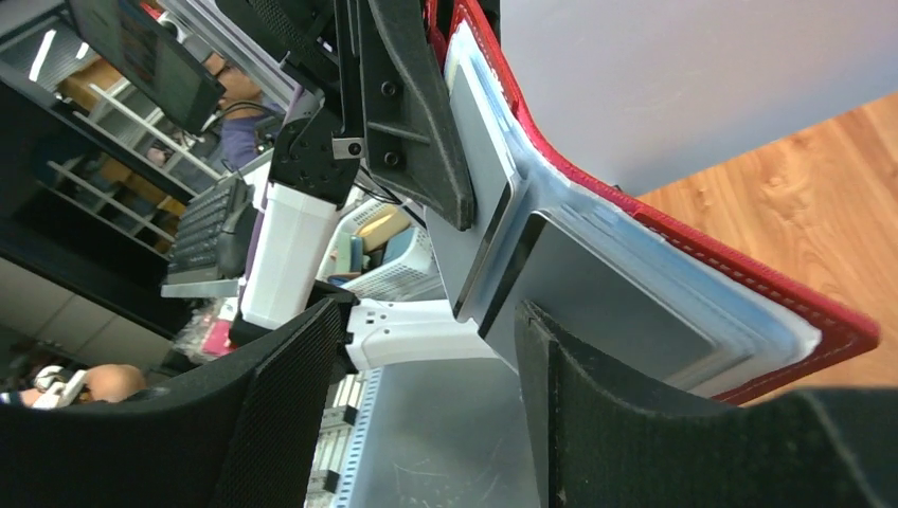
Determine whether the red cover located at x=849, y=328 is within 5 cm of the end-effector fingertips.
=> No
